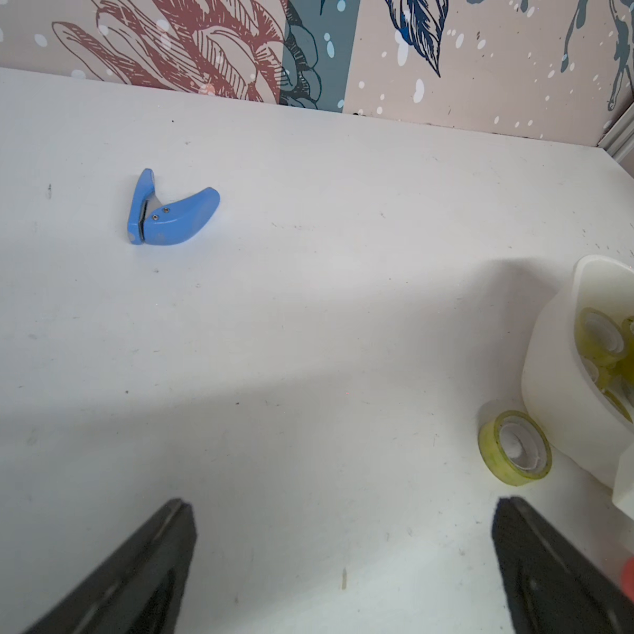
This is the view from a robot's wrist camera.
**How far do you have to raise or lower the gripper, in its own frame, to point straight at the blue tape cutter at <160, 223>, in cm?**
The up/down offset of the blue tape cutter at <160, 223> from the tool axis, in the end effector's frame, is 2.9 centimetres up.

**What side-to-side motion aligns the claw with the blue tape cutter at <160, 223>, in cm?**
12.4 centimetres left to line up with the blue tape cutter at <160, 223>.

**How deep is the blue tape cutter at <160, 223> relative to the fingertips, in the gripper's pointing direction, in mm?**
Still 174 millimetres.

